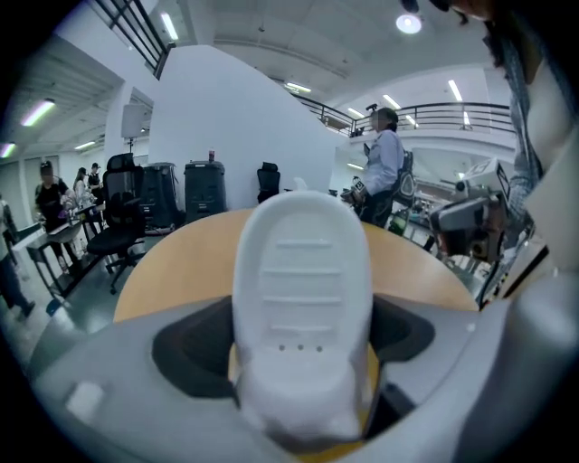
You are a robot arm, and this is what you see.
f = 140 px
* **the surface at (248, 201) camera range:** 2188mm
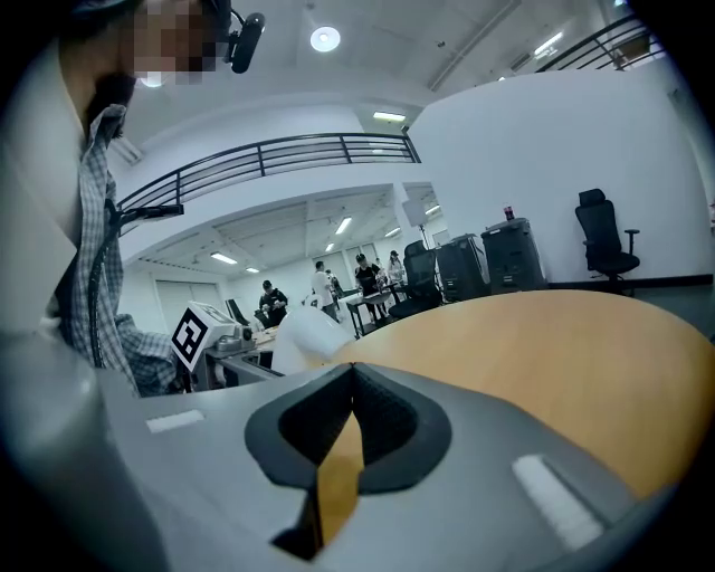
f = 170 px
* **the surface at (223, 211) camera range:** 1566mm
